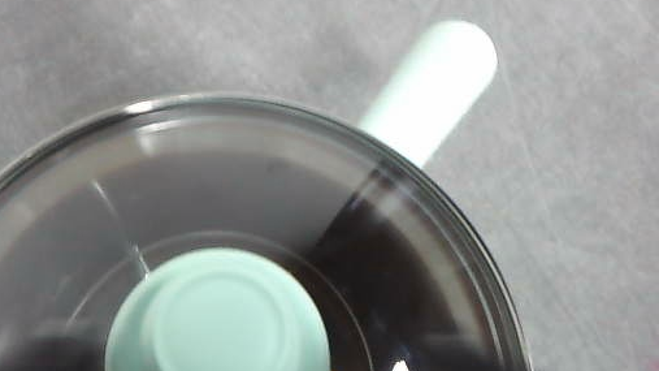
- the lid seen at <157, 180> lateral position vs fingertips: left by 30 mm
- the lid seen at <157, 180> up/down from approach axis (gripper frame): up by 14 mm
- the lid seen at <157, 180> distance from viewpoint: 178 mm
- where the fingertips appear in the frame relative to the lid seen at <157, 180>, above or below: below
